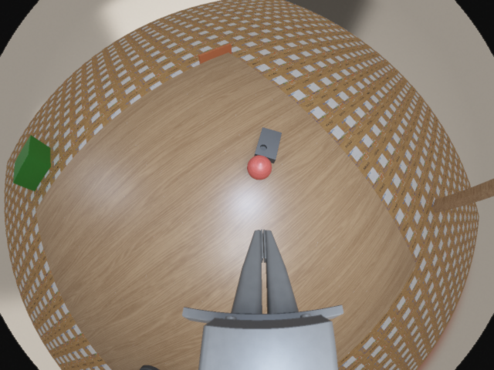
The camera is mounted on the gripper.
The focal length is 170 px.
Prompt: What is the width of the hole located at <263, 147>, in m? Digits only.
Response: 0.017

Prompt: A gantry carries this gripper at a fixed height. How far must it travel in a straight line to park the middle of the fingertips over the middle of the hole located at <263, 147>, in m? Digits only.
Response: 0.202

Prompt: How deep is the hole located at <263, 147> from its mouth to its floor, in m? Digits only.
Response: 0.009

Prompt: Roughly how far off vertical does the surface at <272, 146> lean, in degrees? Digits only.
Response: 90

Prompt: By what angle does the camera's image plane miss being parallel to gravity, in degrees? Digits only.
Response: 74

